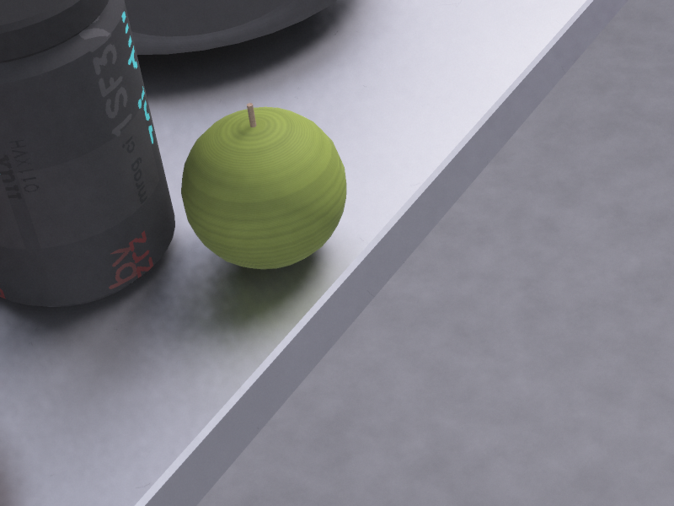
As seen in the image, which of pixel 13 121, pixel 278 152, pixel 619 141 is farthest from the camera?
pixel 619 141

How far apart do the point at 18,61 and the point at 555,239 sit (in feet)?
5.09

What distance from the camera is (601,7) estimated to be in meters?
0.71

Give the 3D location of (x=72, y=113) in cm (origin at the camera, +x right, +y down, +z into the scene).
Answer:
(-10.0, -5.2, 48.8)

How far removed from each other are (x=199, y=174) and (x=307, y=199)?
45 millimetres

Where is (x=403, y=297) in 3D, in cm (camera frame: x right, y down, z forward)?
(9.7, 6.5, 189.5)

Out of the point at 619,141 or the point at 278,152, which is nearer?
the point at 278,152

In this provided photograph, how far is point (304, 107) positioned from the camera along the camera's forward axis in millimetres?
645

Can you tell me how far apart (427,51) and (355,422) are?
1096 mm

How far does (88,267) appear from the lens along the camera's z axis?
0.53 m

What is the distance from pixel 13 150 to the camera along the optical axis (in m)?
0.49

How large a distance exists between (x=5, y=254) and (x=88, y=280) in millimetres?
35

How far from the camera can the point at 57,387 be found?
1.682 ft

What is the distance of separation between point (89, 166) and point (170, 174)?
110 mm

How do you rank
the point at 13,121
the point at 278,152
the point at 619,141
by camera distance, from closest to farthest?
the point at 13,121 → the point at 278,152 → the point at 619,141

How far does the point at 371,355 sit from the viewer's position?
1.81m

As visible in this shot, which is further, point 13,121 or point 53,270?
point 53,270

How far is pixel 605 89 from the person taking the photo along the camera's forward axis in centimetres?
224.5

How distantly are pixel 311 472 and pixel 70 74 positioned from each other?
1.23 meters

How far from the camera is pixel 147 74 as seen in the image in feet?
2.25

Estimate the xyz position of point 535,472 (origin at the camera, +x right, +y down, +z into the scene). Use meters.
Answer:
(0.248, 0.274, 1.624)

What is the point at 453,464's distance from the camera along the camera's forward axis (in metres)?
1.65
